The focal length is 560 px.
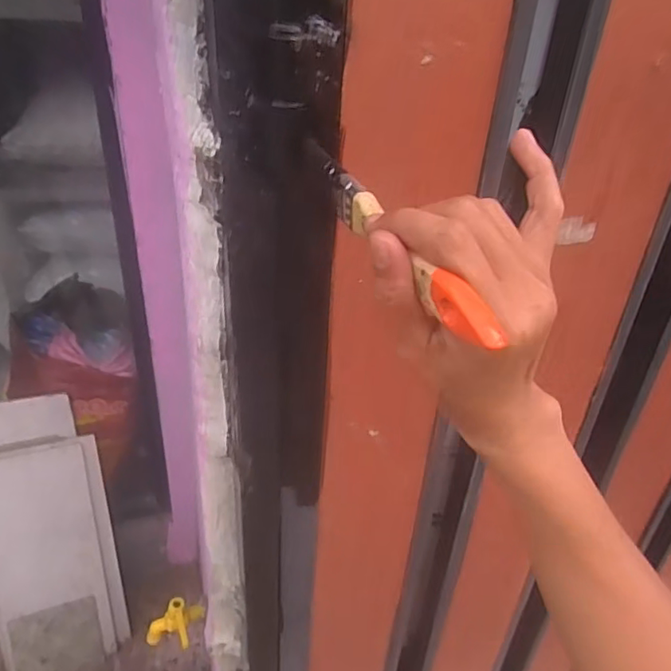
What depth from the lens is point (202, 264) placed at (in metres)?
0.376

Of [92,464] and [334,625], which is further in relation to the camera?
[92,464]

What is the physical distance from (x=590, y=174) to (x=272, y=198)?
0.766 ft

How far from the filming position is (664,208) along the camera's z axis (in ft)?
1.432

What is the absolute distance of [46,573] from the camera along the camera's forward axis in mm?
1408

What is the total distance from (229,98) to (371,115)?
0.084 m

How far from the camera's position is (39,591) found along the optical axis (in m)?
1.409

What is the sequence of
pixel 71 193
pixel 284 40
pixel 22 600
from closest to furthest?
1. pixel 284 40
2. pixel 22 600
3. pixel 71 193

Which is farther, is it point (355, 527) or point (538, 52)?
point (355, 527)

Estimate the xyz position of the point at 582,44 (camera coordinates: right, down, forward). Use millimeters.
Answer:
(151, -178, 341)

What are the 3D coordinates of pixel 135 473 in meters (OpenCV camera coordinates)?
(-0.547, 0.379, 1.526)

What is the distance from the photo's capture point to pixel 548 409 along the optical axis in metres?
0.283

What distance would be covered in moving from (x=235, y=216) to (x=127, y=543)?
1457 mm

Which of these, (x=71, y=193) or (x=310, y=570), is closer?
(x=310, y=570)

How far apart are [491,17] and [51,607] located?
1627 millimetres

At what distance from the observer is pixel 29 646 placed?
4.645ft

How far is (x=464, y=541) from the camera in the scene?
1.937ft

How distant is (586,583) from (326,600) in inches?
13.71

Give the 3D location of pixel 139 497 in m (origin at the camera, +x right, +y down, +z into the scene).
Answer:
(-0.539, 0.447, 1.536)

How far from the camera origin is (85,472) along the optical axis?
1416mm

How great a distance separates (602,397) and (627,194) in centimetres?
21.0

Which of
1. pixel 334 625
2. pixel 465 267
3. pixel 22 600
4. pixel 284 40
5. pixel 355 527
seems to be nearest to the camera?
pixel 465 267

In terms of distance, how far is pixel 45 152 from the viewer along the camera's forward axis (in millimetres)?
1701
